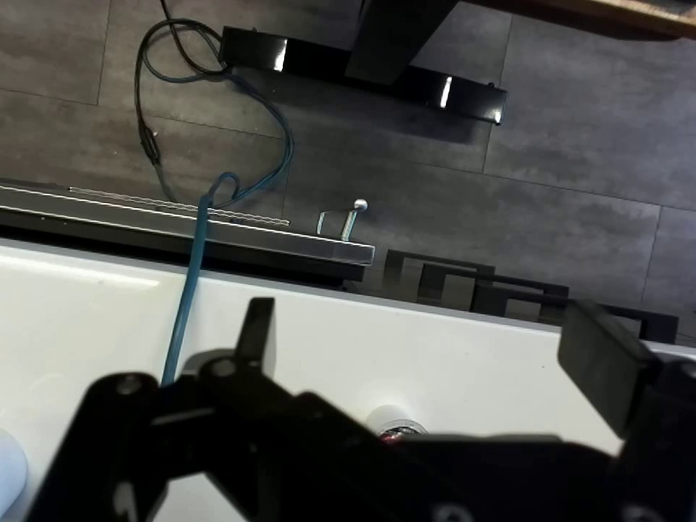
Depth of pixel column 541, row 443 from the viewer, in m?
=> 0.098 metres
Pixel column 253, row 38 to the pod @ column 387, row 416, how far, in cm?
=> 109.1 centimetres
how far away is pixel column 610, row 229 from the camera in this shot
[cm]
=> 146.6 centimetres
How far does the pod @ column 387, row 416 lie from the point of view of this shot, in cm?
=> 42.4 centimetres
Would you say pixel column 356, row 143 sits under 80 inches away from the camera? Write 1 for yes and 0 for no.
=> 1
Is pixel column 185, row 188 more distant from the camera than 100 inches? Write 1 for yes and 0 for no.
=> 0
